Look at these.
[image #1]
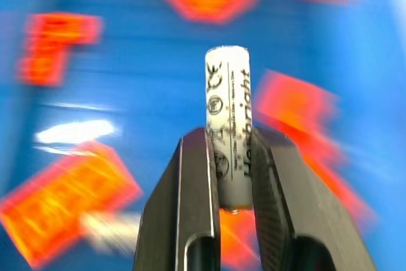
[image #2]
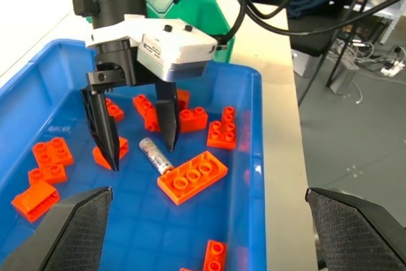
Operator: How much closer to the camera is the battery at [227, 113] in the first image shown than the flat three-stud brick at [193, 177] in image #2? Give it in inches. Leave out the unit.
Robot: 6.4
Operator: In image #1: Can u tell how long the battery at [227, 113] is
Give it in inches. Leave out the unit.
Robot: 1.9
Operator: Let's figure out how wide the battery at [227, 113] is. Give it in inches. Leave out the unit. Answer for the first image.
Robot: 0.5
